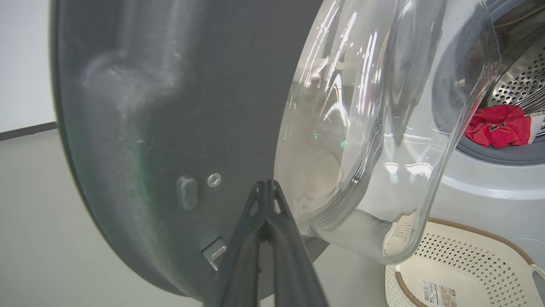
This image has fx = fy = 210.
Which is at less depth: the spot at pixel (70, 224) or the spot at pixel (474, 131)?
spot at pixel (474, 131)

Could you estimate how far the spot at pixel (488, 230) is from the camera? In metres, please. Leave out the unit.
0.446

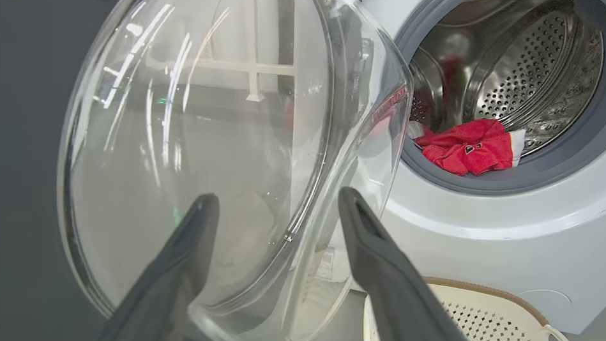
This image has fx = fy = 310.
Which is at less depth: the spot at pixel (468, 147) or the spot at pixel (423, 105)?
spot at pixel (468, 147)

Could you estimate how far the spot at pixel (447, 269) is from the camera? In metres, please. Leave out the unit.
0.548

